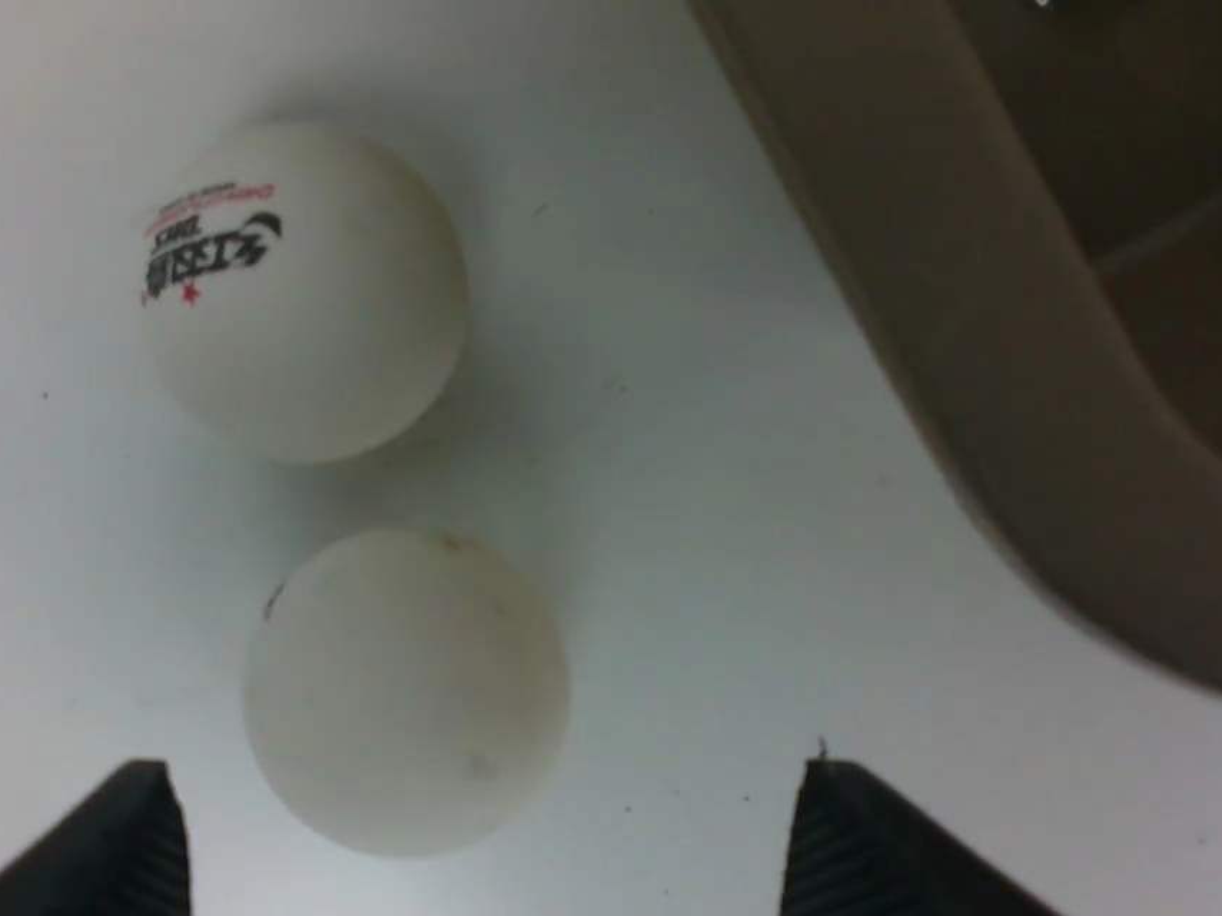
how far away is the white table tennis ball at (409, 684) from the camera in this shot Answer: 14.2 centimetres.
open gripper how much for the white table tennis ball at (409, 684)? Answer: Looks like 3.8 centimetres.
